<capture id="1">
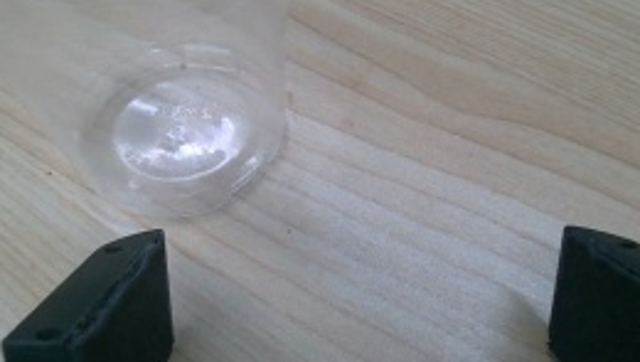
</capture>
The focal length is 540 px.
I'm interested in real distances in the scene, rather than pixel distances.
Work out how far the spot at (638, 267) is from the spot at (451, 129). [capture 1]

~6.4 cm.

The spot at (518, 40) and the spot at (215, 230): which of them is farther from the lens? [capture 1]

The spot at (518, 40).

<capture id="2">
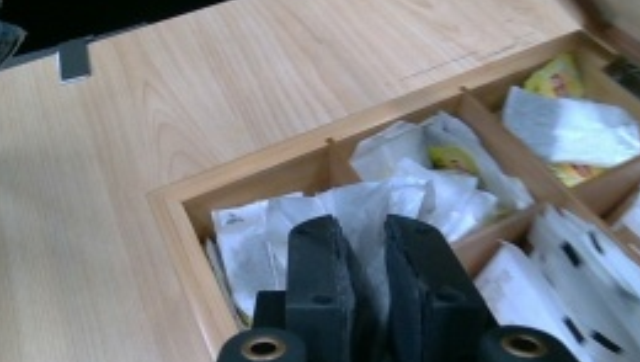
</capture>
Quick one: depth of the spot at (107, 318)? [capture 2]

~26.2 cm.

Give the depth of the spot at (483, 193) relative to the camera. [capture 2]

~20.8 cm.

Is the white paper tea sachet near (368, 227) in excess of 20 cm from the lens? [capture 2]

No.

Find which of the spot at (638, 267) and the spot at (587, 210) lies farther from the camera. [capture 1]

The spot at (587, 210).

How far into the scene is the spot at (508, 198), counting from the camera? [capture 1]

~12.0 cm.

